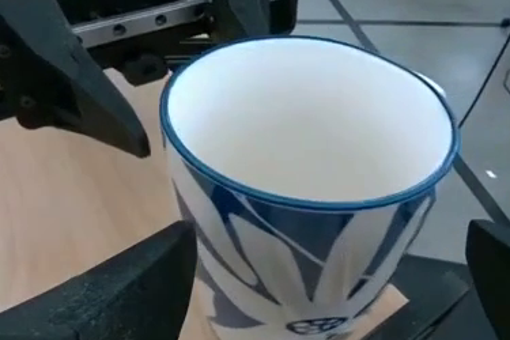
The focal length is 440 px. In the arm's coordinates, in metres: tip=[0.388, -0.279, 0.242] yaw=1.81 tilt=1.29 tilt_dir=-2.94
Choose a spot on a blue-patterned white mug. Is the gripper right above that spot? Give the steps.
Blue-patterned white mug: at (309, 131)
Where the gripper would land: (337, 235)
Offset right in the picture: about -0.008 m
Offset up in the picture: about 0.034 m
Picture right, in the arm's axes = (cos(yaw), sin(yaw)) = (cos(1.81), sin(1.81)) = (-0.237, 0.972)
Picture up, in the arm's axes = (-sin(yaw), cos(yaw)) = (-0.972, -0.237)
Move = offset right * picture right + offset up * picture up = -0.008 * (-0.237, 0.972) + 0.034 * (-0.972, -0.237) = (-0.031, -0.016) m
Target = tip + move = (0.388, -0.279) + (-0.031, -0.016) = (0.357, -0.295) m
Length of the move = sqrt((-0.031)^2 + (-0.016)^2) = 0.035 m
Lined up (within 0.02 m)? 0.035 >= 0.02, so no
